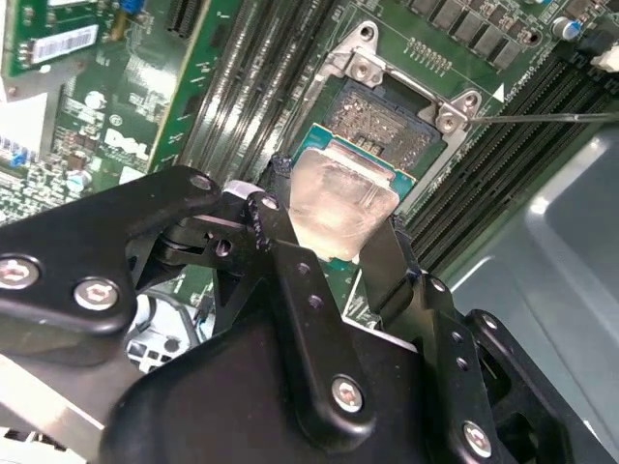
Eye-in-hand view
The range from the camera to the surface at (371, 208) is 14.7cm.
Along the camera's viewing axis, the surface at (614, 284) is 14.9cm out.
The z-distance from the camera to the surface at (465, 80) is 16.6cm.
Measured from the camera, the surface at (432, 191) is 19.8cm away.
